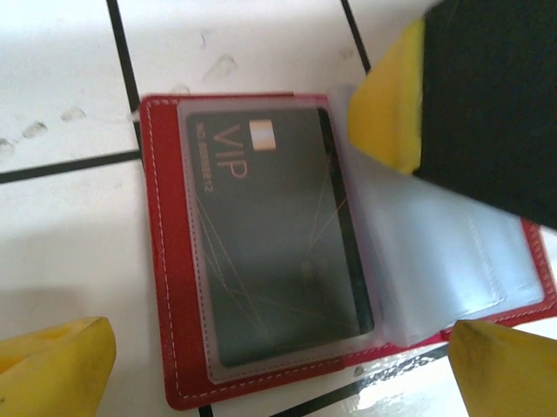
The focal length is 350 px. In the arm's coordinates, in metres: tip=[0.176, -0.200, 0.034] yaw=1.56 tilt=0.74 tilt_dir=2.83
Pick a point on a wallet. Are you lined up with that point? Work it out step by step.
Wallet: pixel (308, 261)
Spot straight below the gripper: (267, 329)
Offset right in the picture ≈ 0.015 m
Offset up in the picture ≈ 0.022 m
Picture right, in the arm's axes = (cos(yaw), sin(yaw)) = (cos(1.56), sin(1.56)) = (0.011, 1.000)
Picture up, in the arm's axes = (-sin(yaw), cos(yaw)) = (-1.000, 0.011)
Move = offset right · picture right + offset up · picture up = 0.015 · (0.011, 1.000) + 0.022 · (-1.000, 0.011) = (-0.022, 0.015) m
New position = tip + move = (0.176, -0.200) + (-0.022, 0.015) = (0.154, -0.185) m
Distance to move = √((-0.022)² + 0.015²) = 0.027 m
Lined up (within 0.02 m)? 0.027 ≥ 0.02, so no
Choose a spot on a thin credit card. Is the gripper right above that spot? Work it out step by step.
Thin credit card: pixel (285, 275)
Spot straight below the gripper: (267, 329)
Offset right in the picture ≈ 0.006 m
Offset up in the picture ≈ 0.017 m
Picture right, in the arm's axes = (cos(yaw), sin(yaw)) = (cos(1.56), sin(1.56)) = (0.011, 1.000)
Picture up, in the arm's axes = (-sin(yaw), cos(yaw)) = (-1.000, 0.011)
Move = offset right · picture right + offset up · picture up = 0.006 · (0.011, 1.000) + 0.017 · (-1.000, 0.011) = (-0.017, 0.006) m
New position = tip + move = (0.176, -0.200) + (-0.017, 0.006) = (0.159, -0.194) m
Distance to move = √((-0.017)² + 0.006²) = 0.018 m
Lined up (within 0.02 m)? 0.018 < 0.02, so yes
